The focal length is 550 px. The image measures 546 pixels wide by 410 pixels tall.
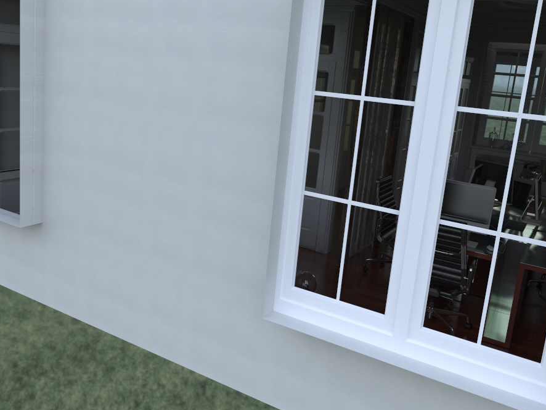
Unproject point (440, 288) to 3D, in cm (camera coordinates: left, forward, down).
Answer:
(-172, 571, 85)

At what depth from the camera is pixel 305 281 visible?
4.88 metres

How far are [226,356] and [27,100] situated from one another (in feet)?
7.76

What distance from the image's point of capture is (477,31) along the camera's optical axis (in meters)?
7.54

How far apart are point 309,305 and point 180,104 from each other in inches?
58.8

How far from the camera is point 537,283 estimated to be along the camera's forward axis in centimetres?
613

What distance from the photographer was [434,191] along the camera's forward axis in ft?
8.70

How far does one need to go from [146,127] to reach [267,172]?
0.98 metres

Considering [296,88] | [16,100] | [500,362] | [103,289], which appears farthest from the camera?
[16,100]

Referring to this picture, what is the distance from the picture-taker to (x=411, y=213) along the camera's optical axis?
271 centimetres

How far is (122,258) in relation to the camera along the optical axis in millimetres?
3967

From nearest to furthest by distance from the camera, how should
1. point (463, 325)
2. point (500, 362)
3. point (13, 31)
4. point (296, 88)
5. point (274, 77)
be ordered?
1. point (500, 362)
2. point (296, 88)
3. point (274, 77)
4. point (463, 325)
5. point (13, 31)

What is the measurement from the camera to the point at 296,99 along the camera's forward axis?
291 cm

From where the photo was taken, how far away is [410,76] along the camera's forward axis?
685 centimetres

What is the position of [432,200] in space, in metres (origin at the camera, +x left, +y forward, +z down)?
(-0.77, 2.66, -0.02)

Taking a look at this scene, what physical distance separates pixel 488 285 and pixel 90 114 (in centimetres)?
285

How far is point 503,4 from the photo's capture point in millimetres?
6047

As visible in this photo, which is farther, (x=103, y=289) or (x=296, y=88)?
(x=103, y=289)

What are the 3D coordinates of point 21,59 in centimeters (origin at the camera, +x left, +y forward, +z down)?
(184, 388, -106)

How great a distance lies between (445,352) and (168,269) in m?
1.88

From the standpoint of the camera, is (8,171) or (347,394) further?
(8,171)

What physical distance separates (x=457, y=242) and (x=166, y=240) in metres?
2.27
